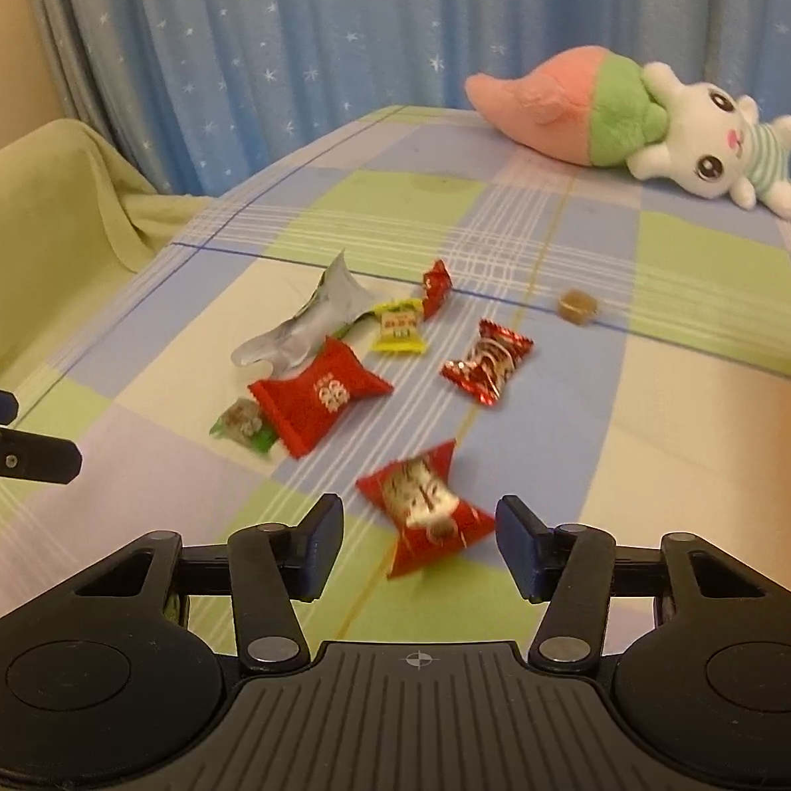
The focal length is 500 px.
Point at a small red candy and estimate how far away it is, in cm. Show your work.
Pixel: (303, 405)
Edge pixels: (272, 423), (362, 364)
Size in the image = sqrt((362 - 272)^2 + (423 - 364)^2) = 108 px
Physical size ≈ 5.8 cm
Depth = focal length * physical size / size in the image = 500 * 5.8 / 108 = 26.9 cm
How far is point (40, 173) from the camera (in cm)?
83.7
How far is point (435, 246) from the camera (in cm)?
37.7
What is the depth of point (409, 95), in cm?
71.8
